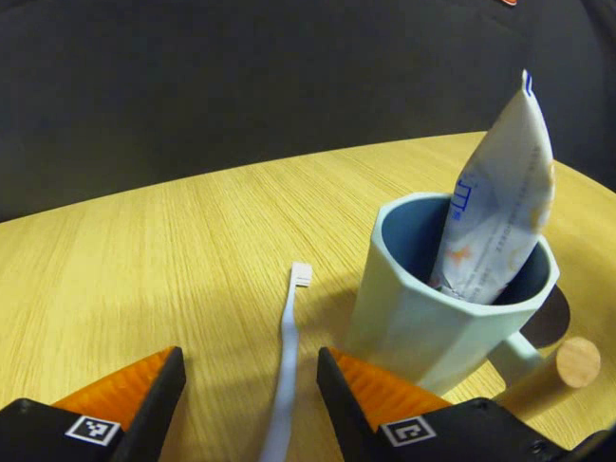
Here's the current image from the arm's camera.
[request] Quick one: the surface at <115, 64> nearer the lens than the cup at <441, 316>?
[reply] No
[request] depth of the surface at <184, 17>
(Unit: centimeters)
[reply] 24.5 cm
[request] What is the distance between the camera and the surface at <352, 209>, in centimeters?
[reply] 35.5 cm
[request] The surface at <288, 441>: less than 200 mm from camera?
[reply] Yes
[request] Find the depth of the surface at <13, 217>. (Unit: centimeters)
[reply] 30.1 cm
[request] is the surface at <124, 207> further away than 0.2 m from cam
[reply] Yes
